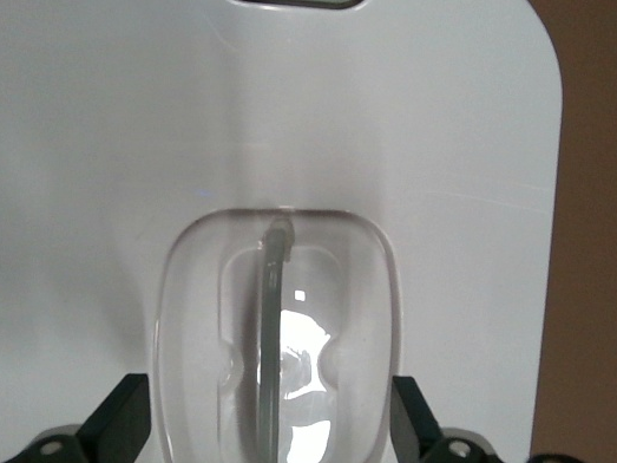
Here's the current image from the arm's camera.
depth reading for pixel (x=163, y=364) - 0.170 metres
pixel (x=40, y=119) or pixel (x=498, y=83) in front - pixel (x=40, y=119)
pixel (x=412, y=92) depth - 0.172 metres
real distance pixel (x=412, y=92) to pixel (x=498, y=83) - 0.035 metres
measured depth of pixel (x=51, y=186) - 0.156 metres
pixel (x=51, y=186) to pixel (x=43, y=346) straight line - 0.058 metres
